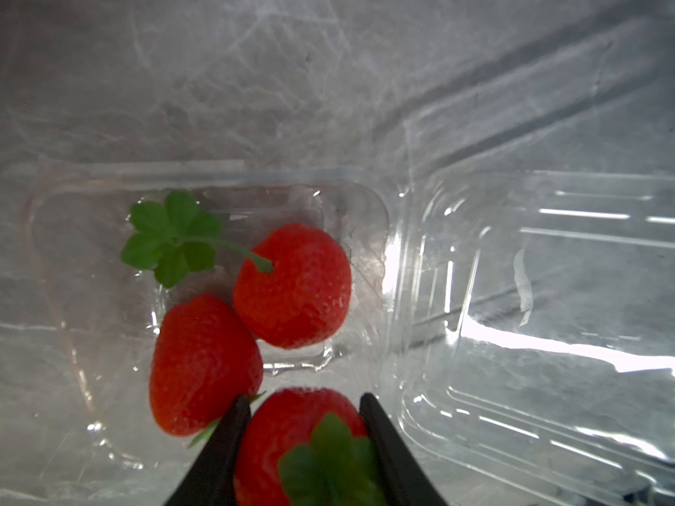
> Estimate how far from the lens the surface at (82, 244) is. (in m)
0.094m.
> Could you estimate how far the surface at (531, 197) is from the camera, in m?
0.122m.
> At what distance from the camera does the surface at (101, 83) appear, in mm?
80mm.
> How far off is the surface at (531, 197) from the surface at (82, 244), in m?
0.174m.
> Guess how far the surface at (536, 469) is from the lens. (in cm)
19.0cm.
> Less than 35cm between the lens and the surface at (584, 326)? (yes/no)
Yes.
